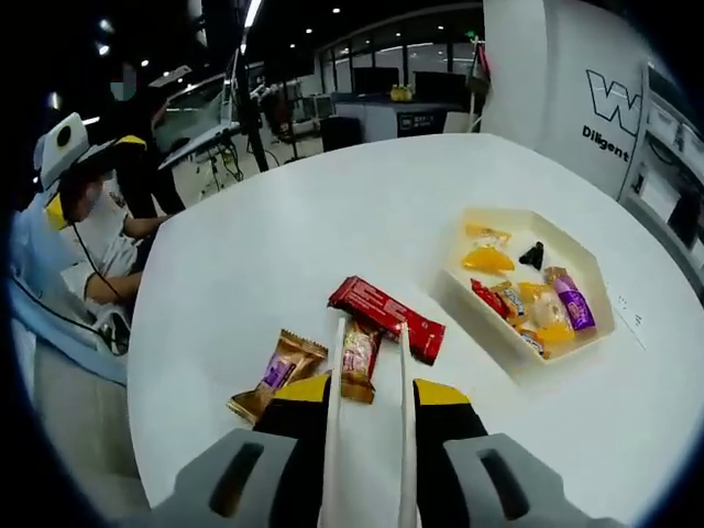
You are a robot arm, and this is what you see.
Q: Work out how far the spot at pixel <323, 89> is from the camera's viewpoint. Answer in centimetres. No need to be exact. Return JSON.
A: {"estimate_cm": 385}
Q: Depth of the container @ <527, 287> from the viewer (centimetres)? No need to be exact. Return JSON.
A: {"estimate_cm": 18}
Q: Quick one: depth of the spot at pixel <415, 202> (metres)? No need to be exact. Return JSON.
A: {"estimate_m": 0.33}
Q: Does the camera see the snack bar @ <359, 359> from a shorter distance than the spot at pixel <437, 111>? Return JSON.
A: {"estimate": true}
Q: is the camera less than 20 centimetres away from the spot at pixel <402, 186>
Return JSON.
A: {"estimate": false}
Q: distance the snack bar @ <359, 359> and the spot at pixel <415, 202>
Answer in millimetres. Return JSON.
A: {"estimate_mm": 252}
